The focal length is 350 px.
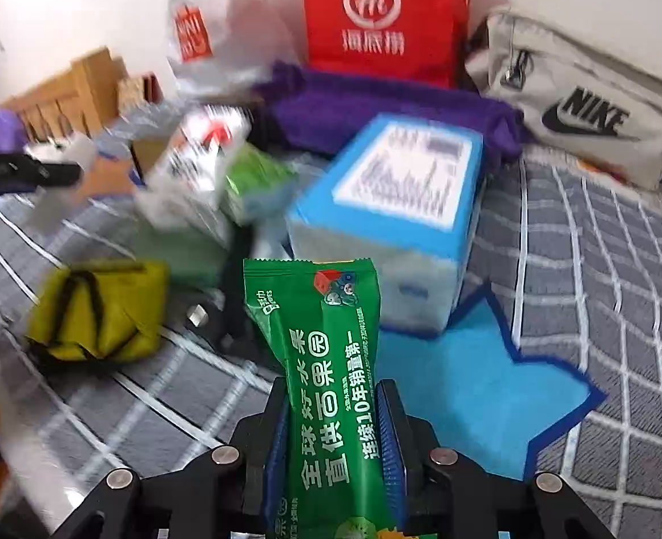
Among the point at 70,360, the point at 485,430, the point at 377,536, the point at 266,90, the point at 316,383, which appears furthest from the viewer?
the point at 266,90

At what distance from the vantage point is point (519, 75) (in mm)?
358

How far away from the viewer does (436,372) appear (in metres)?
0.166

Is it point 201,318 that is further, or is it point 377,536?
point 201,318

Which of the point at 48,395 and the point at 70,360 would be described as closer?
the point at 48,395

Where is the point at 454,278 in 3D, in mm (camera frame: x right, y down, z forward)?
(57, 3, 156)

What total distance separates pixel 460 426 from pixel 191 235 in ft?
0.609

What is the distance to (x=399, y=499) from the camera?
67 millimetres

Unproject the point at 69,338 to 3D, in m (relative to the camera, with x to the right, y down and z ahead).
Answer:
(-0.166, 0.039, 0.175)

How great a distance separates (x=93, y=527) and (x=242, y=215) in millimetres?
183

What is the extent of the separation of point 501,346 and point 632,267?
169 millimetres

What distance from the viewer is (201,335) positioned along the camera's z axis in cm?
18.7

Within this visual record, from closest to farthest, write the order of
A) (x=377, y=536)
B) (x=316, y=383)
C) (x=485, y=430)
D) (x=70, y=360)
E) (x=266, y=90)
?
(x=377, y=536), (x=316, y=383), (x=485, y=430), (x=70, y=360), (x=266, y=90)

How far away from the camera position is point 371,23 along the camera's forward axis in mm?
408

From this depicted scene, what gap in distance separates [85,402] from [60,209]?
14.5cm

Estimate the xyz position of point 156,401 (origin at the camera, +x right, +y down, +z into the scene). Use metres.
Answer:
(-0.093, 0.068, 0.161)

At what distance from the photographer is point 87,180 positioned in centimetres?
35.6

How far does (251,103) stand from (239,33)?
237 millimetres

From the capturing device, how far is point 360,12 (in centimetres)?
40.2

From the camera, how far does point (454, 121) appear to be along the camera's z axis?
1.284 ft

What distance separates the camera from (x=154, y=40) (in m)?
0.698

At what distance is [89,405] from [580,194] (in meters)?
0.449

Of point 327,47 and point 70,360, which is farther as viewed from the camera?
point 327,47
